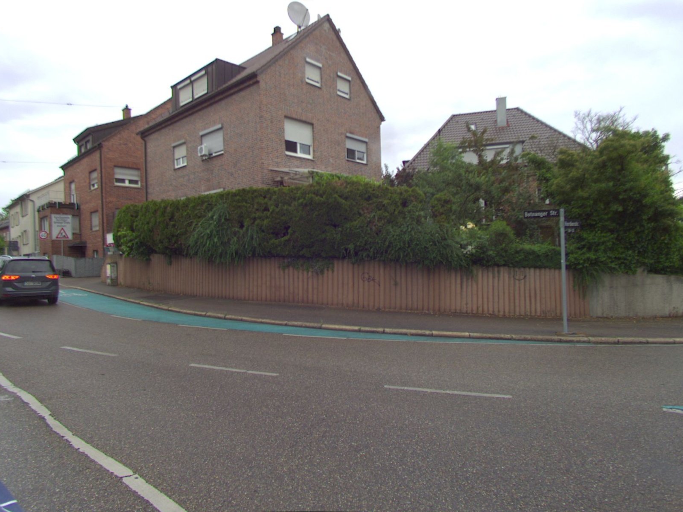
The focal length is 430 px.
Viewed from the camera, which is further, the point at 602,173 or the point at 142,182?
the point at 142,182

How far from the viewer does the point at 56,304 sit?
44.7 ft

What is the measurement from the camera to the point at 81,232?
31192 millimetres

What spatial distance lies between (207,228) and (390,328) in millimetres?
7964

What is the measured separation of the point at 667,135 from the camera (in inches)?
600

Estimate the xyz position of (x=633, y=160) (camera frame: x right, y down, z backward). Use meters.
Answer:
(8.86, -2.83, -13.63)

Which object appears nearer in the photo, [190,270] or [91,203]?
[190,270]

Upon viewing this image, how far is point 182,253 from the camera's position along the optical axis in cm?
1656

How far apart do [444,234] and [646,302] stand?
7.59 meters

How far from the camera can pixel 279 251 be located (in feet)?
47.7

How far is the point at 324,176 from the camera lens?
16820mm

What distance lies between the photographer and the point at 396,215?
13.7 meters

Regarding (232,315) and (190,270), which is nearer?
(232,315)

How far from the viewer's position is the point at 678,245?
49.9ft

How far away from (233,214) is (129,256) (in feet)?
24.8

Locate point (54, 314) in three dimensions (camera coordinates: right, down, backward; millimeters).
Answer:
(-8488, 1692, -12027)

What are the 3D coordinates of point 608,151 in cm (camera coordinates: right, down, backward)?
(806, -308, -1351)

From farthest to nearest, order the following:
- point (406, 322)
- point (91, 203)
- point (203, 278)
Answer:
point (91, 203) > point (203, 278) > point (406, 322)

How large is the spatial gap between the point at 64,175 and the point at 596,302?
37.8 metres

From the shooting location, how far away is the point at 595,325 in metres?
12.6

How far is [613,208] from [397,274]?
22.7ft

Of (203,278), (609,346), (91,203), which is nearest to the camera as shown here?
(609,346)

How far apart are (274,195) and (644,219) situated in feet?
39.4
